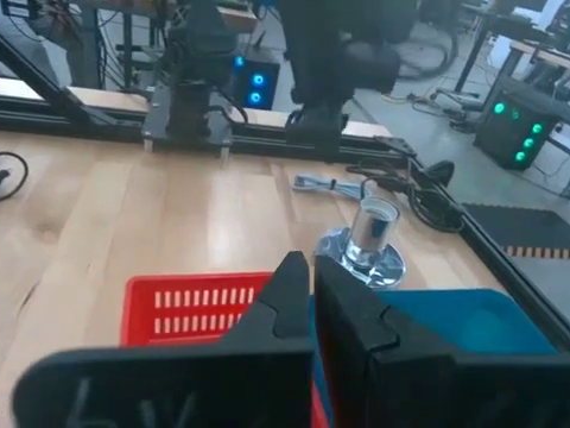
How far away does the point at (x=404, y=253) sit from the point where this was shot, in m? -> 0.459
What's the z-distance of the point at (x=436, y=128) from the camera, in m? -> 3.652
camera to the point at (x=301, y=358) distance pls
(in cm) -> 3.6
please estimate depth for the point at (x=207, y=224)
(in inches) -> 17.1
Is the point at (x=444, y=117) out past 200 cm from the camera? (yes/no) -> yes
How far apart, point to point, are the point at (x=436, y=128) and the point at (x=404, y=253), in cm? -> 355.2
